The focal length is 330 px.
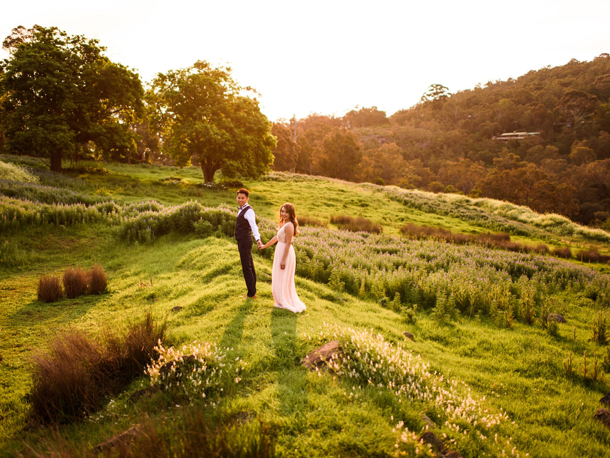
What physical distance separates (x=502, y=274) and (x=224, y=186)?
24415 millimetres

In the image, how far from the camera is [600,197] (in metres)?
57.9

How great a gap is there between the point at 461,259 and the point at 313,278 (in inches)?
270

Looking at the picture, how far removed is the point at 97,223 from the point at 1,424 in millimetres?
12477

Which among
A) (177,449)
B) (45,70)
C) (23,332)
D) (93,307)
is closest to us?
(177,449)

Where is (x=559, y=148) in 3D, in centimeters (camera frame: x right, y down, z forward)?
(6050, -1910, 8042)

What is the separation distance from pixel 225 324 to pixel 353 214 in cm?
2123

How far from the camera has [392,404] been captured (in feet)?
13.4

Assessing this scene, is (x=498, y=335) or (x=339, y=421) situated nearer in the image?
(x=339, y=421)

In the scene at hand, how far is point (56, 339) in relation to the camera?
19.4 ft

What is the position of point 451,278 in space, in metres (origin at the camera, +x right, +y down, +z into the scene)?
(5.04, 1.70, 11.48)

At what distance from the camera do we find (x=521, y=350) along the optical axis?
7.24m

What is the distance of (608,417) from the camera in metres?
4.96

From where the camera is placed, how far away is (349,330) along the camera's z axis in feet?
18.7

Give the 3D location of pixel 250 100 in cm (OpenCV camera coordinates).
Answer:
(-552, -1287, 3273)

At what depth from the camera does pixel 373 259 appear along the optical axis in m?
13.3

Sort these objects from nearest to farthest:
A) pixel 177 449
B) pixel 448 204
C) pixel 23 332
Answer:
pixel 177 449 < pixel 23 332 < pixel 448 204

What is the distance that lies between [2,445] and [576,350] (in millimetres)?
10489

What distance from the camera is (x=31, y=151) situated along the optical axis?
2380cm

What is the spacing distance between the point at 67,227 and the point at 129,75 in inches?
749

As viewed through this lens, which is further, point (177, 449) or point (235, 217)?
point (235, 217)

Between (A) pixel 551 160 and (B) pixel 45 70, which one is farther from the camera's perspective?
(A) pixel 551 160

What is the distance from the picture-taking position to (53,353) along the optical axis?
5.06 meters
